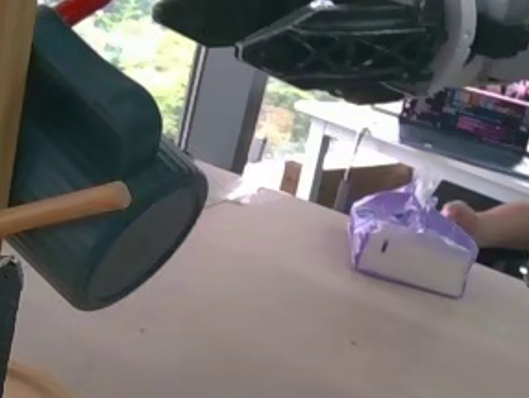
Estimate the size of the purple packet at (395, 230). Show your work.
Actual size ~ 11.0 cm
Opposite edges: (351, 218), (476, 252)
Size in pixels = sqrt((476 - 351)**2 + (252 - 218)**2) = 130 px
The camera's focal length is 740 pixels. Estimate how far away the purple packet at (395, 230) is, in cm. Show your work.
Depth = focal length * actual size / size in pixels = 740 * 11.0 / 130 = 62.6 cm
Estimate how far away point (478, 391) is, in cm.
45.5
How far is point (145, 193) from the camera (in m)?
0.24
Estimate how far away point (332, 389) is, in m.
0.42
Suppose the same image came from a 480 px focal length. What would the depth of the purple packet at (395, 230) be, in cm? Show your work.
Depth = focal length * actual size / size in pixels = 480 * 11.0 / 130 = 40.6 cm
